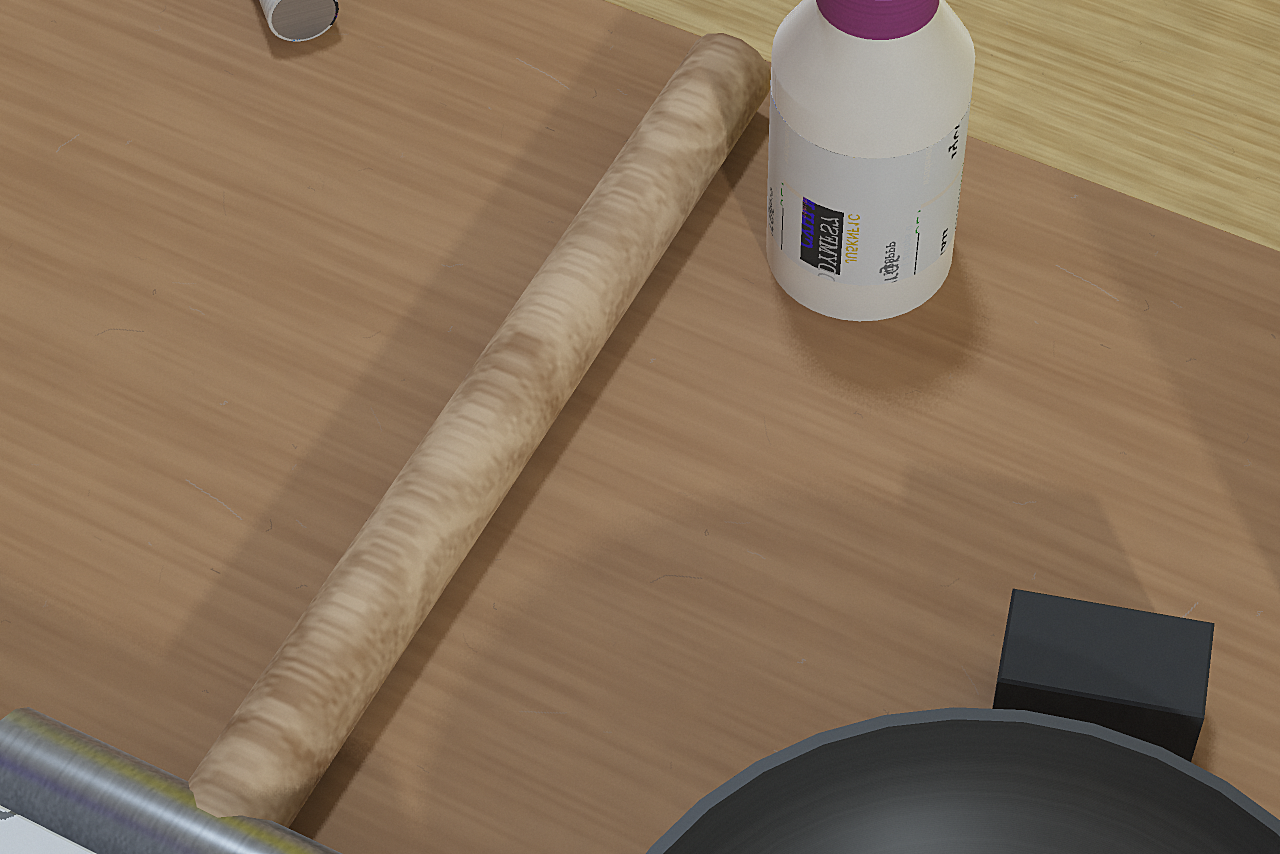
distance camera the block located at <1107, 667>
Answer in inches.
23.2 in
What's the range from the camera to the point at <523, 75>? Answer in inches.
29.4 in
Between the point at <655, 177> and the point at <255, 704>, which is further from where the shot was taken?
the point at <655, 177>
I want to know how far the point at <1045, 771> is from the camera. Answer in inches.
22.4 in
